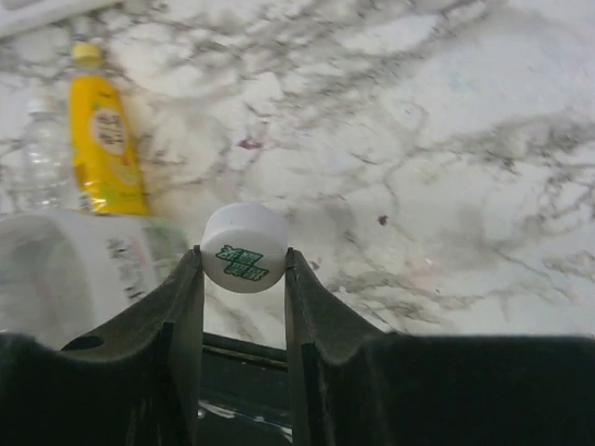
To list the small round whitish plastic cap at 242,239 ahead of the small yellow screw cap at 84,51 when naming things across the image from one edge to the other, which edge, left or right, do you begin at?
right
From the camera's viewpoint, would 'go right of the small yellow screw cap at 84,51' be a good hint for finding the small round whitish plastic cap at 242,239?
yes
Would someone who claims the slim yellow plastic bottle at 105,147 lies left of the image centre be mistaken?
no
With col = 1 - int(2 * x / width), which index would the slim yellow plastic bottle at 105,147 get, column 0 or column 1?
column 1
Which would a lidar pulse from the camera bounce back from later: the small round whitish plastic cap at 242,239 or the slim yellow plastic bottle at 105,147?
the slim yellow plastic bottle
